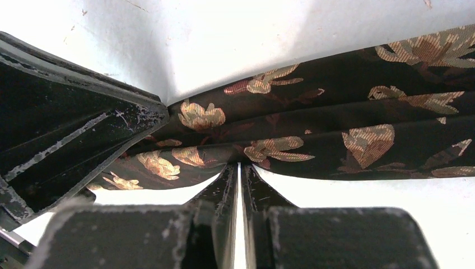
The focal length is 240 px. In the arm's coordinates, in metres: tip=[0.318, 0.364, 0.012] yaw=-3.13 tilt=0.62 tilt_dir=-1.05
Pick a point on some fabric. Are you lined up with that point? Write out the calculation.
Fabric: pixel (358, 115)
Going straight down, the gripper lands at: (240, 161)
Gap right in the image: about 0.062 m
Gap up in the image: about 0.036 m
Image right, in the arm's axes = (cos(yaw), sin(yaw)) = (cos(-3.13), sin(-3.13)) = (-1.000, -0.012)
Image up, in the arm's axes = (-sin(yaw), cos(yaw)) = (0.012, -1.000)
Move = gap right * image right + gap up * image up = 0.062 * (-1.000, -0.012) + 0.036 * (0.012, -1.000) = (-0.062, -0.037) m
Goal = tip + move = (0.318, 0.364) + (-0.062, -0.037) = (0.256, 0.327) m
Length of the move = sqrt((-0.062)^2 + (-0.037)^2) = 0.072 m
Lined up (within 0.02 m)? 0.072 >= 0.02, so no
